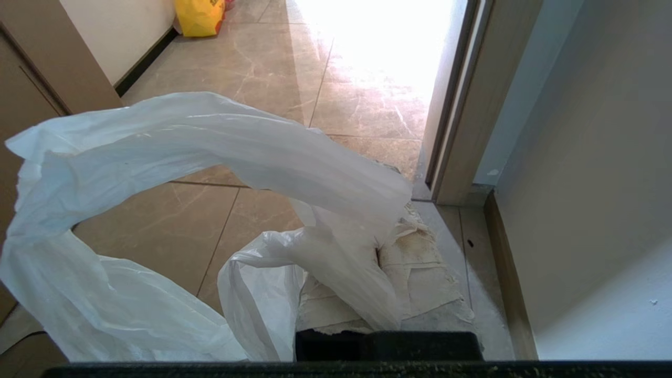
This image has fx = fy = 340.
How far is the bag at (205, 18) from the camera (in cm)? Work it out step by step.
Real size ≈ 20.0 cm
Opposite edges: (177, 18), (222, 18)
Size in pixels = 222 − 177 = 45 px
Depth = focal length × real size ÷ size in pixels = 340 × 20.0 ÷ 45 = 151.1 cm
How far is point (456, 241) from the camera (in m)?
0.854
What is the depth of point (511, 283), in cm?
73.3
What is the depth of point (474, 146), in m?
0.768
